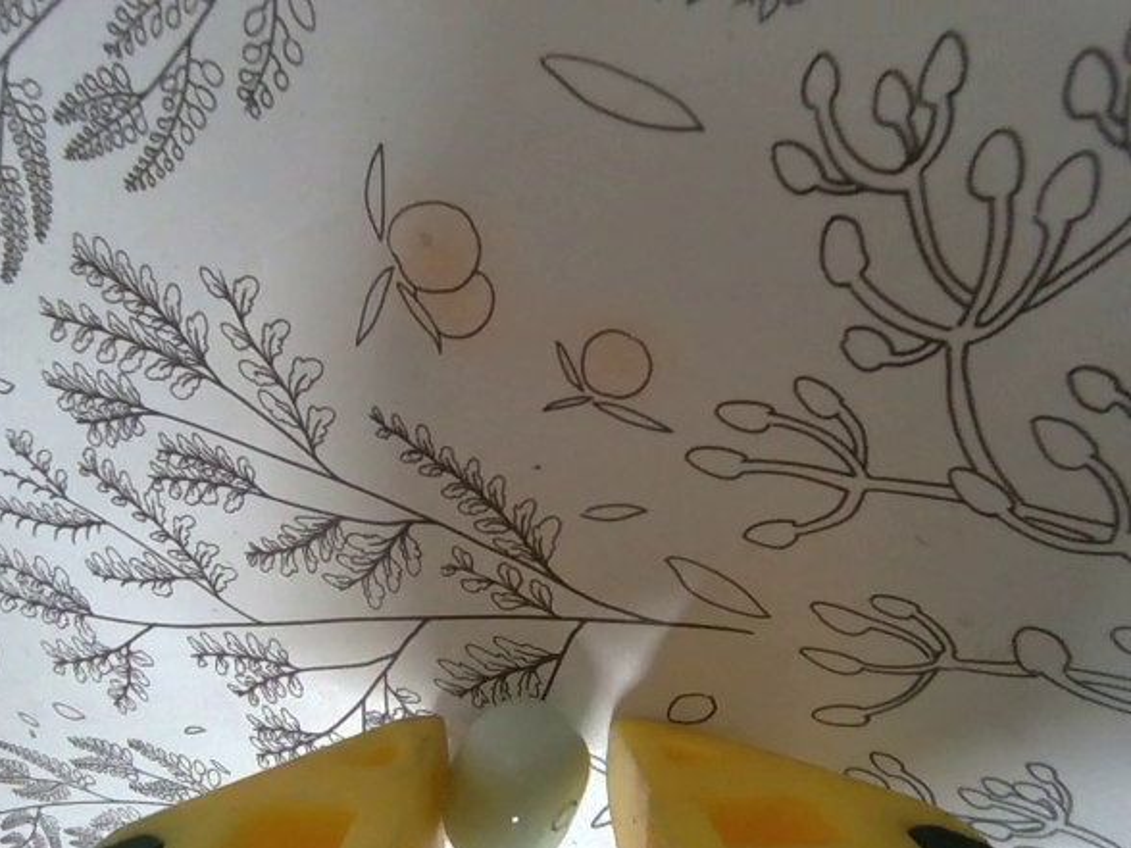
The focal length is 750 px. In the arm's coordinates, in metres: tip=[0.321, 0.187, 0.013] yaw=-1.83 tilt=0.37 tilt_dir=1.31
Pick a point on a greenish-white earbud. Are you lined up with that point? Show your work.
Greenish-white earbud: at (516, 797)
Going straight down, the gripper lands at: (530, 747)
Error right in the picture ≈ 0.001 m
Error up in the picture ≈ -0.001 m
Picture right, in the arm's axes = (cos(yaw), sin(yaw)) = (cos(-1.83), sin(-1.83)) = (-0.256, -0.967)
Picture up, in the arm's axes = (-sin(yaw), cos(yaw)) = (0.967, -0.256)
Move = error right · picture right + error up · picture up = 0.001 · (-0.256, -0.967) + (-0.001) · (0.967, -0.256) = (-0.001, -0.001) m
Goal = tip + move = (0.321, 0.187) + (-0.001, -0.001) = (0.320, 0.186) m
Distance to move = √((-0.001)² + (-0.001)²) = 0.001 m
Lined up (within 0.02 m)? 0.001 < 0.02, so yes
